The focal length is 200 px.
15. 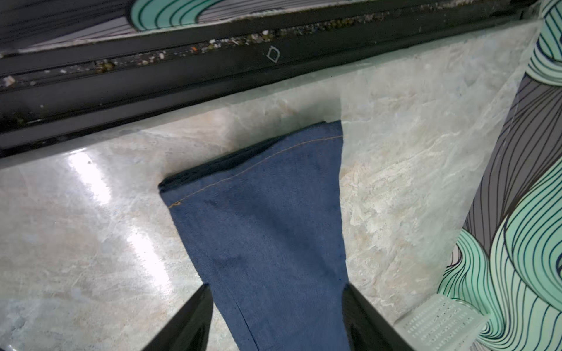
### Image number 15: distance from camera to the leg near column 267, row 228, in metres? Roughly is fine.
Around 0.20 m.

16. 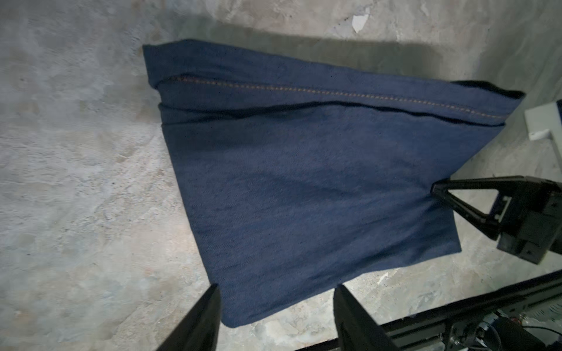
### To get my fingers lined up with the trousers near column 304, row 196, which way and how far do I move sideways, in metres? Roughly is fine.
Right by 0.03 m.

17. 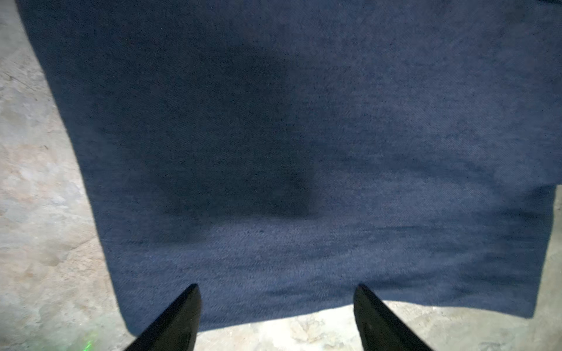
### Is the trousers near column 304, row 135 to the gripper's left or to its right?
Right.

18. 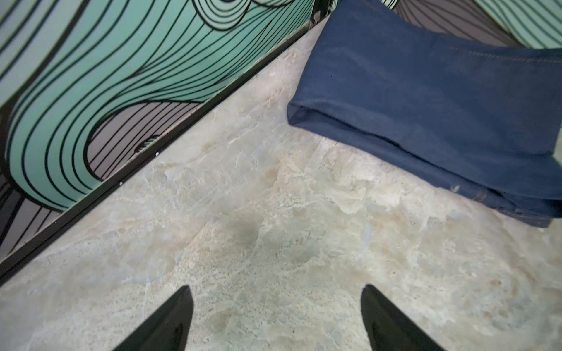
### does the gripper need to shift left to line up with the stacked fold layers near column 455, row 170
No.

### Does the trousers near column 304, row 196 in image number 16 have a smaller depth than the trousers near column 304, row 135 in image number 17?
No.

